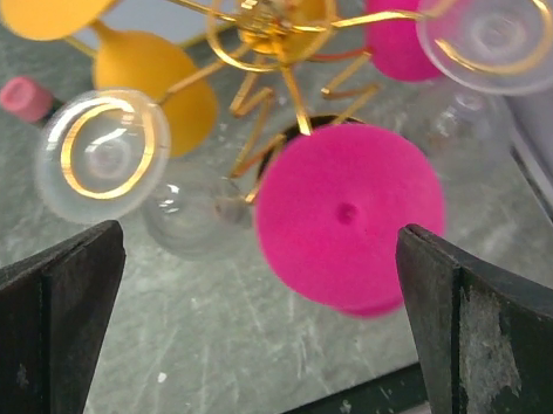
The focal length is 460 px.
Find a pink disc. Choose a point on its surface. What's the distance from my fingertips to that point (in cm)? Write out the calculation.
Where the fingertips would meet: pixel (267, 228), depth ≈ 14.9 cm
Pink disc: pixel (345, 185), depth ≈ 19.0 cm
Ahead = object depth - fingertip depth = 19.0 - 14.9 = 4.1 cm
Right of the fingertips ≈ 3.1 cm
Down from the fingertips ≈ -1.3 cm
Distance = √(ahead² + right² + down²) = √(4.1² + 3.1² + (-1.3)²) = 5.3 cm
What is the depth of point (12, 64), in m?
0.661
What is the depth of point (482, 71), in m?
0.197
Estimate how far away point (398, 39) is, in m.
0.325
